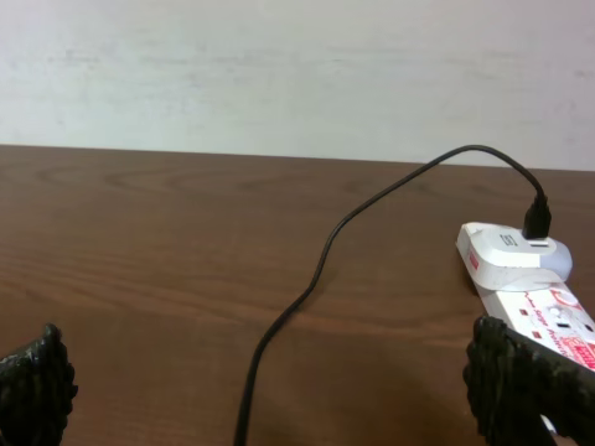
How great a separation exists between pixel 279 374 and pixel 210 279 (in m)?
0.123

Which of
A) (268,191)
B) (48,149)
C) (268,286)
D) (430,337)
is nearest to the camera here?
(430,337)

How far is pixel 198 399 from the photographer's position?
267mm

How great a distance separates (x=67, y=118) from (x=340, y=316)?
0.557 m

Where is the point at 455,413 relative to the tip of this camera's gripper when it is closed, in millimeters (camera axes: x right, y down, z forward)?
(110, 88, 174)

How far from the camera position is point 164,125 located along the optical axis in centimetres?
61.6

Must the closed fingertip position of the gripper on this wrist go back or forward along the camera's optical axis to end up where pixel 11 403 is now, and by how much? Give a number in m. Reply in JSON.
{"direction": "back", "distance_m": 0.026}

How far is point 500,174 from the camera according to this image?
581 mm

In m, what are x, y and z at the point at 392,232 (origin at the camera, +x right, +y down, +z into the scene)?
(0.102, 0.010, 0.450)

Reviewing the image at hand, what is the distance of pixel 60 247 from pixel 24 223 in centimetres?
8.4

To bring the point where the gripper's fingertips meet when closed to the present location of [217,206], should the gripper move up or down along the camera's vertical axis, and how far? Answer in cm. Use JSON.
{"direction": "up", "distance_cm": 5.5}

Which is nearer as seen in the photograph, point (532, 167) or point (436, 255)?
point (436, 255)

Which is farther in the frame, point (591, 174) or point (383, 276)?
point (591, 174)

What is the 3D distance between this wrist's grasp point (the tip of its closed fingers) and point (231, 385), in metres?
0.203

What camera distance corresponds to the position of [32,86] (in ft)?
1.961

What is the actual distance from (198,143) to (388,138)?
289 mm

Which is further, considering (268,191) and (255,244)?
(268,191)

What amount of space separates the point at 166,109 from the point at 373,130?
1.029ft

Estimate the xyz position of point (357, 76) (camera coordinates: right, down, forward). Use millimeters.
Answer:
(81, -201, 558)

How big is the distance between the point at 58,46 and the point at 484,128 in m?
0.627

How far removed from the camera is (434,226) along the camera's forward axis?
0.462 meters

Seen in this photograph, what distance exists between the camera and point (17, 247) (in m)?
0.405

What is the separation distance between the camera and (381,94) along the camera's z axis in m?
0.569

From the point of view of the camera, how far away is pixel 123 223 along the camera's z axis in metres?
0.452

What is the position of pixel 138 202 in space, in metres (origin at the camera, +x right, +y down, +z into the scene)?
(-0.202, -0.026, 0.493)

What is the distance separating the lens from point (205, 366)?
290mm

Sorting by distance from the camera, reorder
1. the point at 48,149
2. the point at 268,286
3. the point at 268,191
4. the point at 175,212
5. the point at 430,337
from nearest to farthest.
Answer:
the point at 430,337 < the point at 268,286 < the point at 175,212 < the point at 268,191 < the point at 48,149
